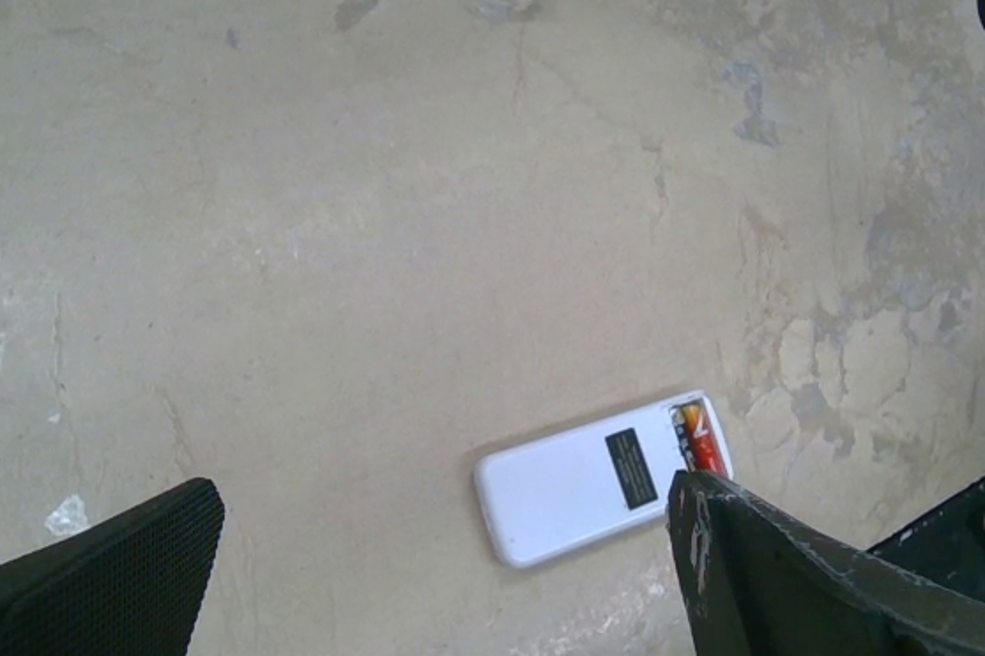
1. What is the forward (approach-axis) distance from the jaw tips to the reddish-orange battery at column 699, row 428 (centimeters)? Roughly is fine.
15 cm
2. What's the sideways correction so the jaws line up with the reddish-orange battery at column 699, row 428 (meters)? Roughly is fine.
right: 0.11 m
